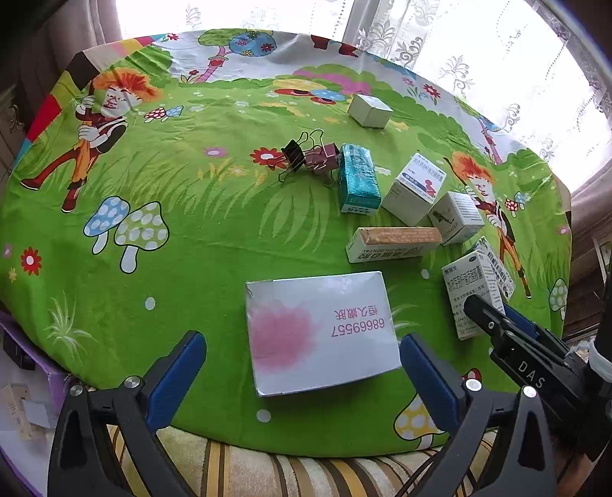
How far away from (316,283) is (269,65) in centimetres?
43.7

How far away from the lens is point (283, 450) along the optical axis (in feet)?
0.41

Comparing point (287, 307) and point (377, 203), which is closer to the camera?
point (287, 307)

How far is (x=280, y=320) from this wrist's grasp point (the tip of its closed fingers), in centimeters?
1.2

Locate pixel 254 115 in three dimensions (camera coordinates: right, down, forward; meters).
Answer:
(-0.060, -0.187, 0.251)

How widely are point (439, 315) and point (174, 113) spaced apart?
39.0 cm

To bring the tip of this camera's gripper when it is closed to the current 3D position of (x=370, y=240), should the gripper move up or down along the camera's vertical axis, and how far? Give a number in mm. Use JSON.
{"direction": "up", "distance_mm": 51}

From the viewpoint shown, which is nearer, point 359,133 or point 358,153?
point 358,153

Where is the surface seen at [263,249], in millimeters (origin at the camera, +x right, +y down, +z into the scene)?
(-29, -12, 180)

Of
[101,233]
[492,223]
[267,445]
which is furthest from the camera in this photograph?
[492,223]

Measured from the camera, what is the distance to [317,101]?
0.29 metres

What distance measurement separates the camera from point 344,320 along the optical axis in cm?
13.2

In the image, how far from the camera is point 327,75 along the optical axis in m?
0.33

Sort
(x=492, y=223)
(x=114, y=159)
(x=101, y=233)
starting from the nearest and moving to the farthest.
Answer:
(x=101, y=233), (x=114, y=159), (x=492, y=223)

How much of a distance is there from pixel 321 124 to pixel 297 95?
0.09 meters

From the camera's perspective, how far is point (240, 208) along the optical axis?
0.624 feet

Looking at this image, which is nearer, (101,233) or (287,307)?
(287,307)

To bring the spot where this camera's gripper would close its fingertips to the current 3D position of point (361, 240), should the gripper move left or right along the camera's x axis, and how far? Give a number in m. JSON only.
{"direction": "right", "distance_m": 0.042}

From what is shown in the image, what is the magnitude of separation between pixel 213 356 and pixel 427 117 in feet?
1.59

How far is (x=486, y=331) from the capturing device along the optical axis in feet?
0.42

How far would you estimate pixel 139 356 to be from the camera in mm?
129

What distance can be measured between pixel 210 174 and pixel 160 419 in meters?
0.20

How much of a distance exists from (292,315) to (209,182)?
14.8 centimetres

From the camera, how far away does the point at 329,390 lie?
14.6 centimetres

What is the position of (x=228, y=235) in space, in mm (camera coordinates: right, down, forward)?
(-58, -23, 179)

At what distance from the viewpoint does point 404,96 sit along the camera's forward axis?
33.9cm

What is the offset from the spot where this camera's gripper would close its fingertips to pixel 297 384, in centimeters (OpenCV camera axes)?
(-0.2, 3.0, -1.6)
